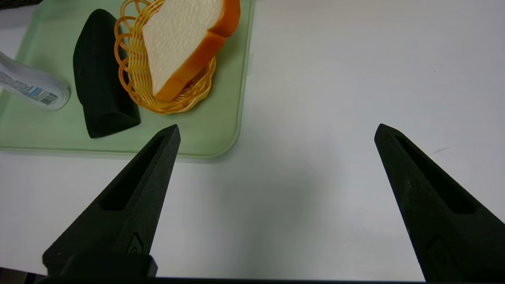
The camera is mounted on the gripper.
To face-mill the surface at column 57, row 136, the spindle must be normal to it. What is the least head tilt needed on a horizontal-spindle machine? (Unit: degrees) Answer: 89
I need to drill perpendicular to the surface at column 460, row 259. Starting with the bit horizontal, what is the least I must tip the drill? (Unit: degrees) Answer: 7
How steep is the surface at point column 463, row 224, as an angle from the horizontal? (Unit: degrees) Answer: 42
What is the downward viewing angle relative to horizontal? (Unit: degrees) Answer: 68
